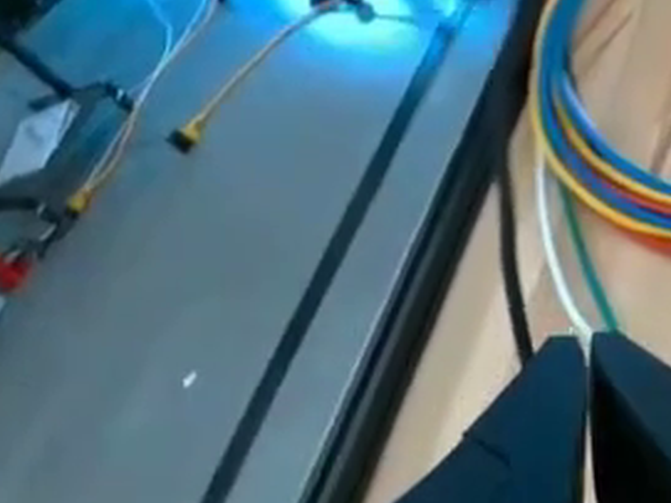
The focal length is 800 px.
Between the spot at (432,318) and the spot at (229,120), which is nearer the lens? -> spot at (432,318)
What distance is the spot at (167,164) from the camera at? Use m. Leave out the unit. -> 2.75
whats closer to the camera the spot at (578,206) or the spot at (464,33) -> spot at (578,206)
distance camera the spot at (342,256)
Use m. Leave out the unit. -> 1.89
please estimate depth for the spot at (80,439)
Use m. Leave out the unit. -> 2.12
